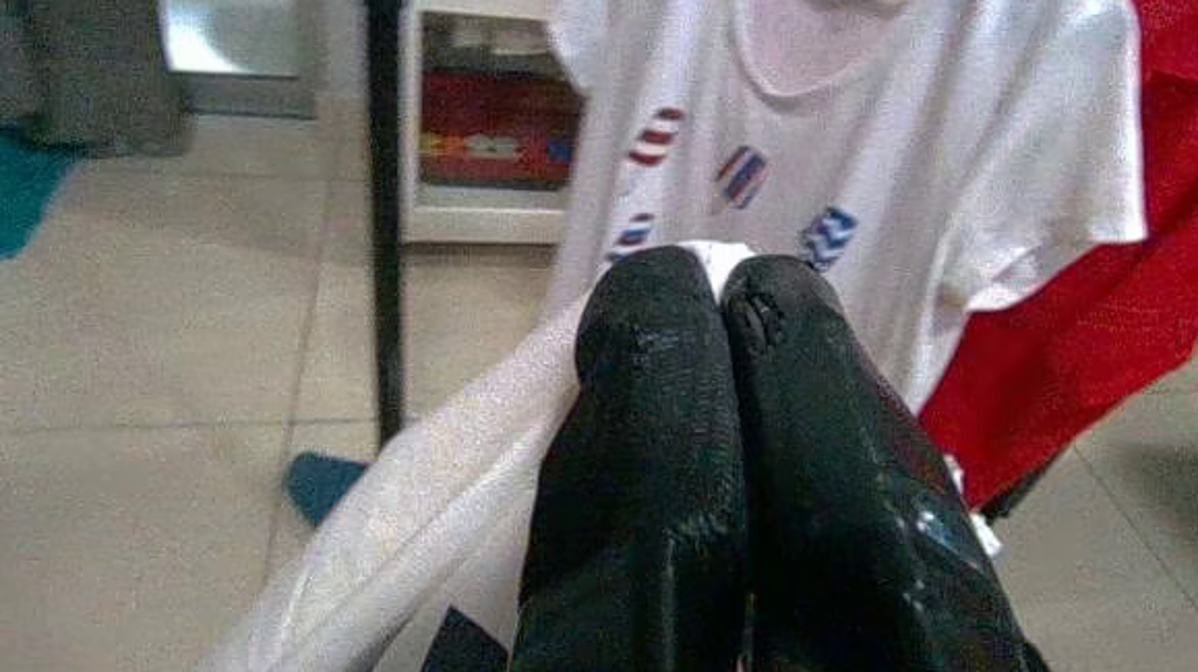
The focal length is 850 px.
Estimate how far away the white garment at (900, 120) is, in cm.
56.6
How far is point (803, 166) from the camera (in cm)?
58.8
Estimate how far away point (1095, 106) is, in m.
0.474
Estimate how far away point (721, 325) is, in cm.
7.8
